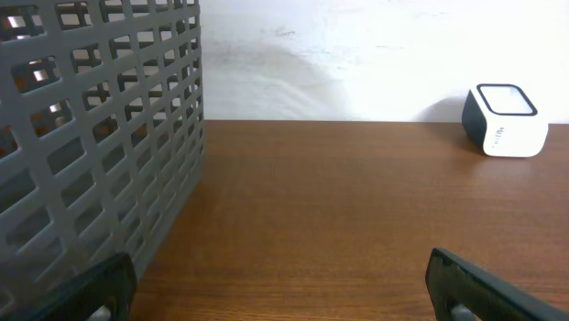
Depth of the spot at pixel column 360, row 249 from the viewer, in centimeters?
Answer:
32.1 centimeters
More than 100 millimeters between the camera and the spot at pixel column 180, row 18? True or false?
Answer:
true
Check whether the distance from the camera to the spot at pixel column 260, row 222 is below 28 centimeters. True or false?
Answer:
false
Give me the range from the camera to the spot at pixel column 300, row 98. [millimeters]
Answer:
621 millimeters
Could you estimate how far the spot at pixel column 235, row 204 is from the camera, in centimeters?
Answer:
39.1 centimeters
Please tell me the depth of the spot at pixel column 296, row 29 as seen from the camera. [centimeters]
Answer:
55.5 centimeters
